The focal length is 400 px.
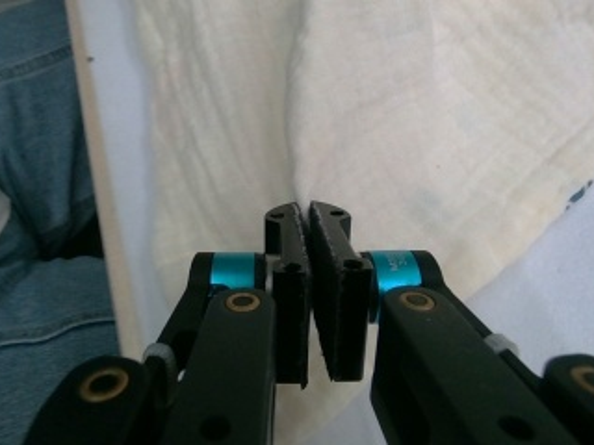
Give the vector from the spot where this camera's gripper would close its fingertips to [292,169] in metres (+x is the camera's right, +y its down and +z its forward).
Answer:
(0.000, -0.026, 0.024)

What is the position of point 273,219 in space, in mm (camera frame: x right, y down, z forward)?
(-6, -1, 100)

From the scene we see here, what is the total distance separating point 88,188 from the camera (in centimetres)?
31.4

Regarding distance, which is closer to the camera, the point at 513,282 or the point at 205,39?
the point at 513,282

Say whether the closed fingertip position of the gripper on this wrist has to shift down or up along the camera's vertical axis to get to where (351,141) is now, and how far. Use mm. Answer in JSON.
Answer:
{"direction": "up", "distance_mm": 40}

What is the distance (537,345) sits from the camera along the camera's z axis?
0.405 feet

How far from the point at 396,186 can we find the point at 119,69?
0.130 meters

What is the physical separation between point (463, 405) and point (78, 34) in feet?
0.707

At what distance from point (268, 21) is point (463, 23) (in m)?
0.086

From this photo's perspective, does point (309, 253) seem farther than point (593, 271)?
No

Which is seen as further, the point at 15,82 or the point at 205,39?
the point at 15,82

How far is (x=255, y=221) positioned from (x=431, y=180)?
72mm

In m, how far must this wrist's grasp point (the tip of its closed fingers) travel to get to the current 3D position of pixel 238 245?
0.023

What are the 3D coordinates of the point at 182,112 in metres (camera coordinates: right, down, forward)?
(-0.047, -0.045, 0.162)

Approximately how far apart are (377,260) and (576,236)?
92 millimetres

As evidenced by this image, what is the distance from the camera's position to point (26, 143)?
0.283m

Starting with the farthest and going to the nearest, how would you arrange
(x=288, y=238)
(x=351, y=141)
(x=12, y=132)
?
(x=12, y=132)
(x=351, y=141)
(x=288, y=238)

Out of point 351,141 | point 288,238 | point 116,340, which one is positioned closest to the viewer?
point 288,238

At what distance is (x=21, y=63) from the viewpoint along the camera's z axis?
281 millimetres

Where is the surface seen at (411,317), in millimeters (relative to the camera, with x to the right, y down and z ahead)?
(18, 16, 67)

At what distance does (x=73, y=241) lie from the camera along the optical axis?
0.331m

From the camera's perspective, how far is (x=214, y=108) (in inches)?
6.38

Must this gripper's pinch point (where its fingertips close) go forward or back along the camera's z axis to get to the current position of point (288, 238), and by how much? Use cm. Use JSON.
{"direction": "back", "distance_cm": 2.1}

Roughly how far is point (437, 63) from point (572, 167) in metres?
0.070

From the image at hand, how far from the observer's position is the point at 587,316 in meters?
0.128

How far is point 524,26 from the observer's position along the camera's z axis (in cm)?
18.1

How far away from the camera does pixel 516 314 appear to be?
12.8 centimetres
